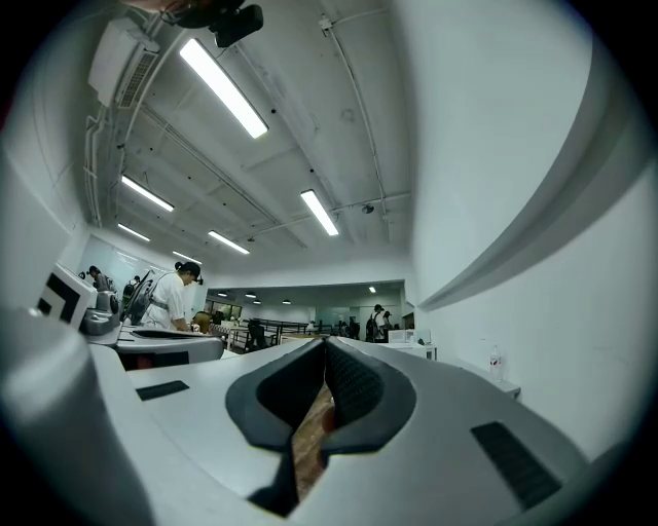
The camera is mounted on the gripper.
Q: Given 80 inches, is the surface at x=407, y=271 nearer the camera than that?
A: no
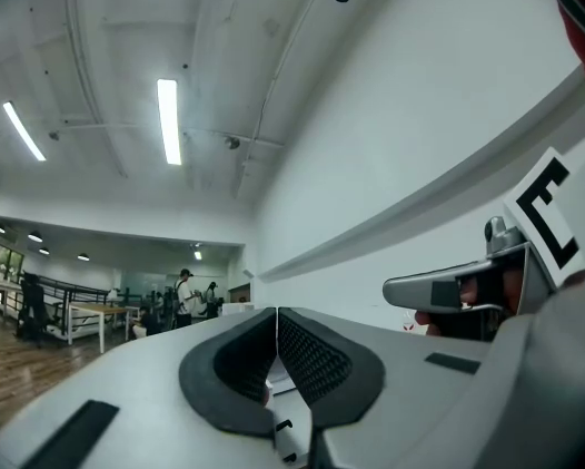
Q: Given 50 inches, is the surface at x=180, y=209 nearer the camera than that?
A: no
